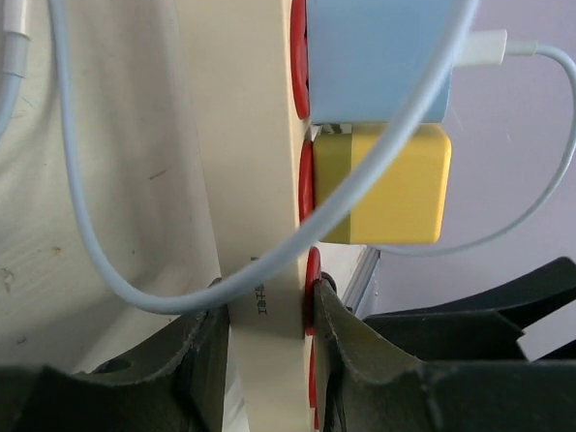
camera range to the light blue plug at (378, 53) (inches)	4.4
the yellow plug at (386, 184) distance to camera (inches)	4.9
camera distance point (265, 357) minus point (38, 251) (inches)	1.3
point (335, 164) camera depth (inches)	5.1
